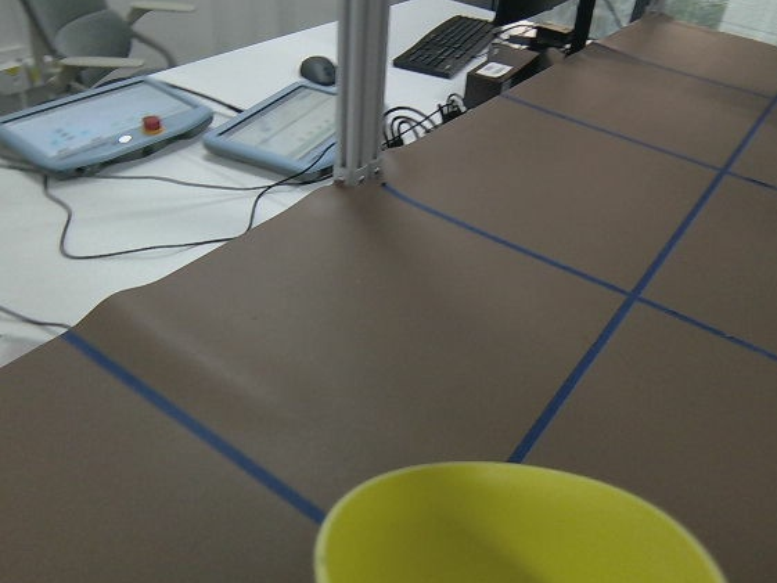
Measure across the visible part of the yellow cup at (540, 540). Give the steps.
Real size: about 7.9 cm
Edges: (317, 540), (695, 540)
Size in pixels = 695 - 317 = 378 px
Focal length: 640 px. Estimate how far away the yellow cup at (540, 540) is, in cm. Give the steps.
Depth = focal length * real size / size in pixels = 640 * 7.9 / 378 = 13.4 cm
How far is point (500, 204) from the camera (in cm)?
83.3
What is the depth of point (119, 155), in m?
0.997
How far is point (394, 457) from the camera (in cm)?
50.9
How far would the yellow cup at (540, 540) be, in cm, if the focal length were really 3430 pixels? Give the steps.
Depth = focal length * real size / size in pixels = 3430 * 7.9 / 378 = 71.7 cm
